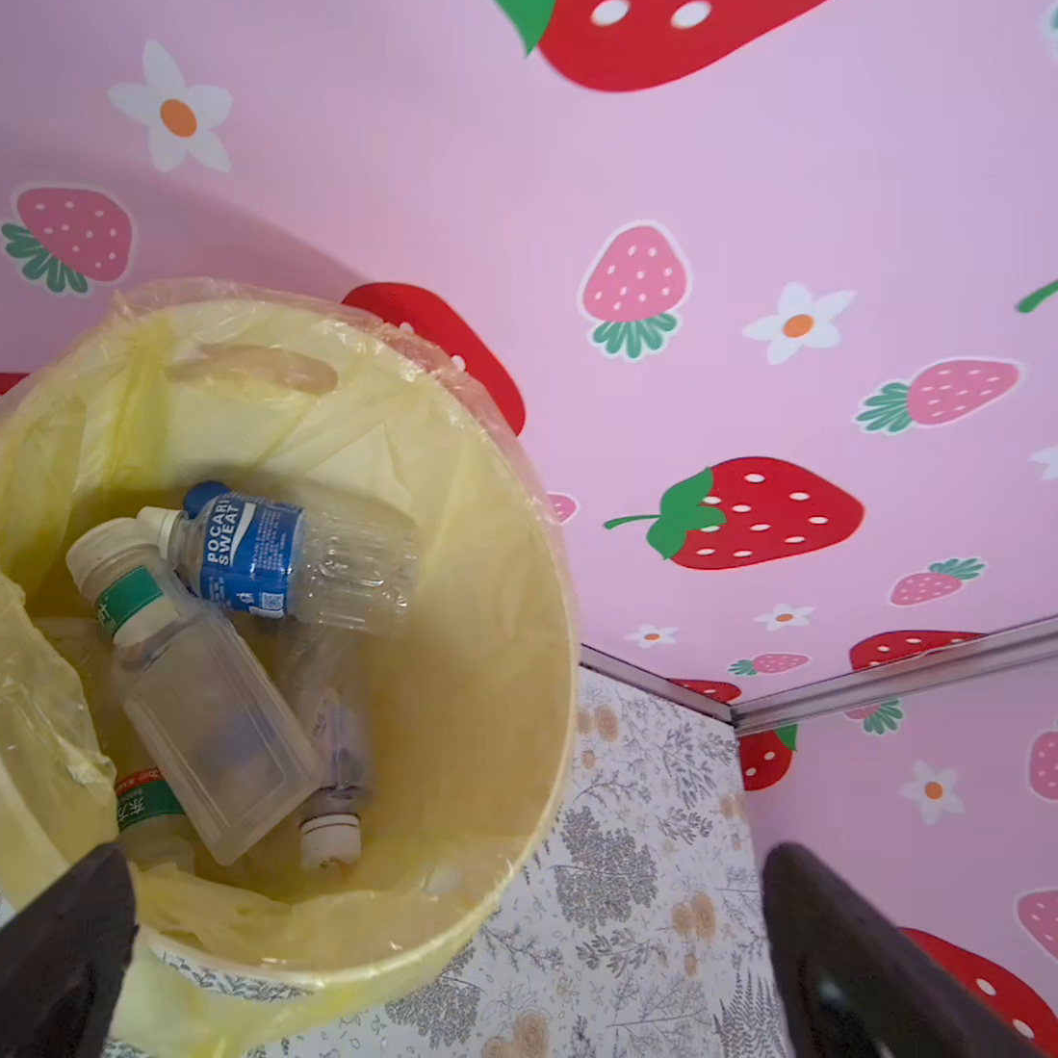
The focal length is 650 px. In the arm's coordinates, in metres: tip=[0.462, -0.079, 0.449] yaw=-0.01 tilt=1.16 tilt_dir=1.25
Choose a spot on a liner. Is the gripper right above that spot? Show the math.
Liner: at (276, 424)
Where the gripper would land: (178, 936)
Error right in the image ≈ 0.022 m
Error up in the image ≈ 0.240 m
Image right, in the arm's axes = (cos(yaw), sin(yaw)) = (cos(-0.01), sin(-0.01)) = (1.000, -0.010)
Image up, in the arm's axes = (-sin(yaw), cos(yaw)) = (0.010, 1.000)
Move = error right · image right + error up · image up = 0.022 · (1.000, -0.010) + 0.240 · (0.010, 1.000) = (0.024, 0.240) m
Target = tip + move = (0.462, -0.079) + (0.024, 0.240) = (0.486, 0.161) m
Length of the move = √(0.024² + 0.240²) = 0.241 m
Lined up (within 0.02 m)? 0.241 ≥ 0.02, so no
